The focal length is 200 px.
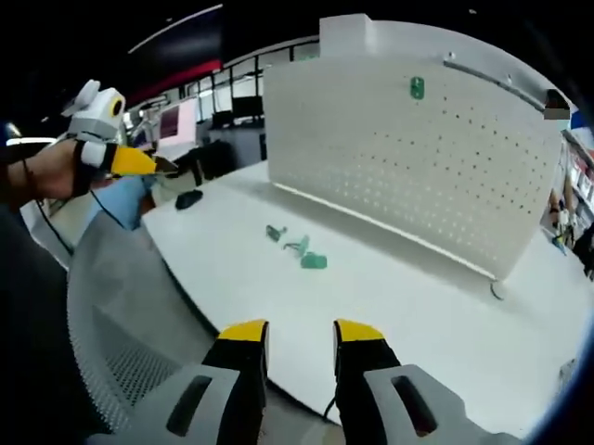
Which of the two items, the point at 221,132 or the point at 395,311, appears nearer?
the point at 395,311

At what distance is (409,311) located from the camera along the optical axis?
25.2 cm

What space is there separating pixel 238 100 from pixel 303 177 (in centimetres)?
279.0

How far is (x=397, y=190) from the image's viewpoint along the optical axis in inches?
14.39

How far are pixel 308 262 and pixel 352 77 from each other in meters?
0.38

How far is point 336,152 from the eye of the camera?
416mm

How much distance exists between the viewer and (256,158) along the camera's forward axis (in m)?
2.40

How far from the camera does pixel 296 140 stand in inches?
18.39

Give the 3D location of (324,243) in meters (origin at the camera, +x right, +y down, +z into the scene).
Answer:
(0.047, 0.027, 0.385)

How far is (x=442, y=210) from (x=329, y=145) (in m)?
0.28

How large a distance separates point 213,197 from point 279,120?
30.2 cm

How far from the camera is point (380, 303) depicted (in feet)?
0.89

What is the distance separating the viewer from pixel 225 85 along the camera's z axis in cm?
388.0

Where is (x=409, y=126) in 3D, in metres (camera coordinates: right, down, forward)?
(0.200, -0.190, 0.284)

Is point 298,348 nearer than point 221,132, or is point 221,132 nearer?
point 298,348

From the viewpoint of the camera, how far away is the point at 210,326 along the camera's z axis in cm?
24.6

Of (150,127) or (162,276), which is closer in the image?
(162,276)
